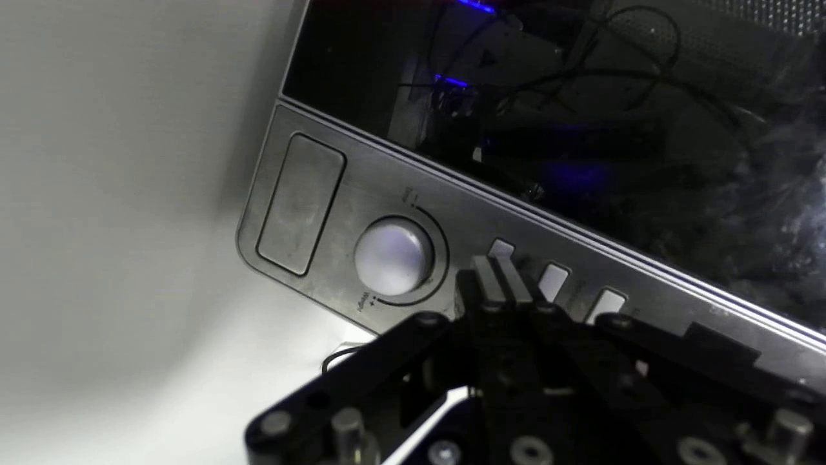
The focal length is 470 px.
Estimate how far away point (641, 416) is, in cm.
8.6
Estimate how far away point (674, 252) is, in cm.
16.7
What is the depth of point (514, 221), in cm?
18.2
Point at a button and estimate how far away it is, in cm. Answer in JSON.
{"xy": [501, 247], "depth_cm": 18.4}
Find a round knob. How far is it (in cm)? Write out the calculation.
Pixel: (393, 256)
Edge pixels: (354, 269), (432, 243)
Size in pixels = √((432 − 354)² + (269 − 243)²) = 82 px
True size ≈ 3.3 cm
Distance from the camera = focal length × true size ÷ size in pixels = 470 × 3.3 ÷ 82 = 18.9 cm
